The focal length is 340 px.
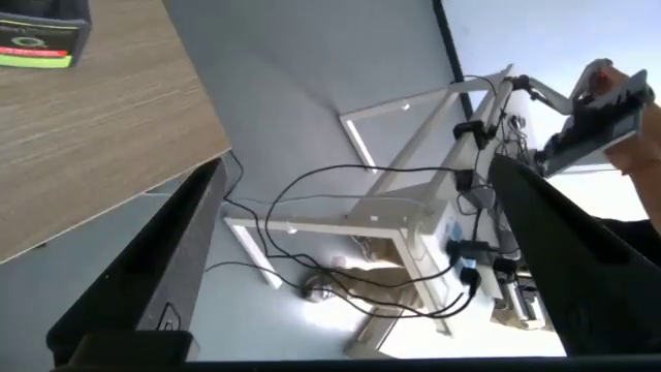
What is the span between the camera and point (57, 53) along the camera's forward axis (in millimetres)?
276

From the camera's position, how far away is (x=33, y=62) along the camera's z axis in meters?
0.28

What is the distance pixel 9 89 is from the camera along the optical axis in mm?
271

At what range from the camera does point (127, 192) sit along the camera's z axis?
325 mm

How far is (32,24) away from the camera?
237mm

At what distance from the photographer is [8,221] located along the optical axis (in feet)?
0.86

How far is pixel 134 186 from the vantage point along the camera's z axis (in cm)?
33.0
